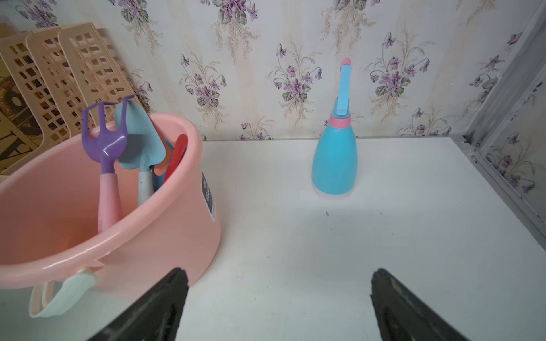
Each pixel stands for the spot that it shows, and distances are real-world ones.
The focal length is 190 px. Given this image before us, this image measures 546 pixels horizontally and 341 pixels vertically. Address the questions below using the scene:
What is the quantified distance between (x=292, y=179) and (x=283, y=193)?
0.04 m

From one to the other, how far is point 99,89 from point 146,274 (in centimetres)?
43.3

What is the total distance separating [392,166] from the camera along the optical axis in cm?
41.4

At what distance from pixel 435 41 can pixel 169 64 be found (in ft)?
1.96

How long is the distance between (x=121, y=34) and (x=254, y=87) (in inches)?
12.71

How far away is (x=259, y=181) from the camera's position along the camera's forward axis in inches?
16.73

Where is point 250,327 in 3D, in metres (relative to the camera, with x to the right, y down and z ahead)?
(-0.032, 0.192, 0.249)

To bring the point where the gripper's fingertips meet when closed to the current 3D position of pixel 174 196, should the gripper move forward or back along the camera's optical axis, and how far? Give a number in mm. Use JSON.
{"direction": "forward", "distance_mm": 86}

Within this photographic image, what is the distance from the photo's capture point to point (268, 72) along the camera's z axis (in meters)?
0.47

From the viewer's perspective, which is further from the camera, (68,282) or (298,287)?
(298,287)

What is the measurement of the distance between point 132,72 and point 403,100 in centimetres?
68.8

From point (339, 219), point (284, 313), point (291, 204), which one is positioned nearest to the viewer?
point (284, 313)

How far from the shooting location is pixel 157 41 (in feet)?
1.47

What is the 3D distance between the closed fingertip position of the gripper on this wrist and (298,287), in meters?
0.21

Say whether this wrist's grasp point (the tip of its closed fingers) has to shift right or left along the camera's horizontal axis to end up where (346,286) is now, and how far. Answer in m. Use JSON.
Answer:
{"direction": "right", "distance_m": 0.099}

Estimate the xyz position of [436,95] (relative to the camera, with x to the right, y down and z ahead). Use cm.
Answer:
(37.5, -16.0, 44.2)

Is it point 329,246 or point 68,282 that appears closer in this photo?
point 68,282

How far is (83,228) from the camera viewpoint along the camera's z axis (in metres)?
0.26

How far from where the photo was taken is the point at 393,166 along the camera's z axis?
0.41m

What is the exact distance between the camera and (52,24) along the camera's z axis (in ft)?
1.46

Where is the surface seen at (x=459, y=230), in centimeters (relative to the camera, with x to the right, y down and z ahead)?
(29.3, 9.1, 30.3)

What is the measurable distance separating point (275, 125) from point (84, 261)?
46.0 cm

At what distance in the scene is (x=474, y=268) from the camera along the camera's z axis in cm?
26.6

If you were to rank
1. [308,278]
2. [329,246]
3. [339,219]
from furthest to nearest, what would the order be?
[339,219] → [329,246] → [308,278]

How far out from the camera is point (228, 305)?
0.882 feet

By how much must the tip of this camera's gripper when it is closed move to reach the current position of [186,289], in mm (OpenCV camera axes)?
(-45, 6, 2)

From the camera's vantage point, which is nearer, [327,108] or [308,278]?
[308,278]
